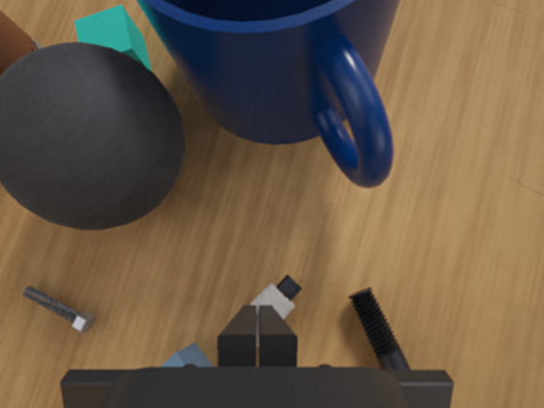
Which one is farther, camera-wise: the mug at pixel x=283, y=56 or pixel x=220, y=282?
Pixel x=220, y=282, it's more distant.

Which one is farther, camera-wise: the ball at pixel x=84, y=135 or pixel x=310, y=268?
Pixel x=310, y=268, it's more distant.

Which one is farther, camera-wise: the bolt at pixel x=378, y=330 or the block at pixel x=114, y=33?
The block, it's more distant.

